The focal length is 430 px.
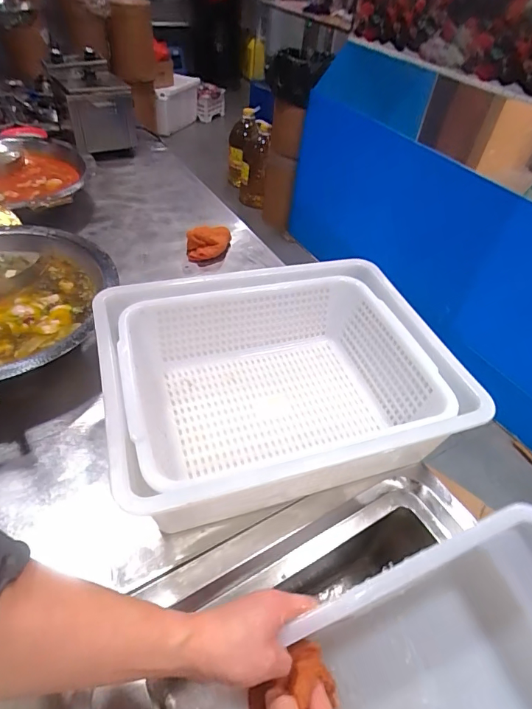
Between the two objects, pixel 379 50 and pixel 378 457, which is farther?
pixel 379 50

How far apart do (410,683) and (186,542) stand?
304 mm

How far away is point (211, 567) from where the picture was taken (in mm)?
552

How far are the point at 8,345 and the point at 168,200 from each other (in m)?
0.662

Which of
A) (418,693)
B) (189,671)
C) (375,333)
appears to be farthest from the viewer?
(375,333)

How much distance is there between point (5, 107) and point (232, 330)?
1.269m

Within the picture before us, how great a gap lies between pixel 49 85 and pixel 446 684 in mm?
1839

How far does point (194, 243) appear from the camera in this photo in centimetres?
103.8

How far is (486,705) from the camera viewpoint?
1.492 ft

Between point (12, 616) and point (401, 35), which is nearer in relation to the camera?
point (12, 616)

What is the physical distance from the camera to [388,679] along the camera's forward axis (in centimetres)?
47.1

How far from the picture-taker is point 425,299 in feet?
6.899

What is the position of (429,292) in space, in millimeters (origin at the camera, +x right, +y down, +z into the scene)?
(786, -295, 2053)

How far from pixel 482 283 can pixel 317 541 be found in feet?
5.368

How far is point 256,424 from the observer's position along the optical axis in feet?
2.303

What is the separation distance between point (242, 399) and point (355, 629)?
0.370 metres

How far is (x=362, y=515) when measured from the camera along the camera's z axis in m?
0.625

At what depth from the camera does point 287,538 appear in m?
0.581

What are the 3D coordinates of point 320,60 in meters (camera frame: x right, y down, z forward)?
(0.259, -1.388, 2.025)

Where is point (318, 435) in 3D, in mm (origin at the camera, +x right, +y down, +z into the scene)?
(87, 134, 704)

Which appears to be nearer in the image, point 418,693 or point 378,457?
point 418,693

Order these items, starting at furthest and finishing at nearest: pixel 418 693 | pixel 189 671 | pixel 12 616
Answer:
pixel 418 693 → pixel 189 671 → pixel 12 616

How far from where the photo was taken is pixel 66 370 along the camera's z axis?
80.4 cm
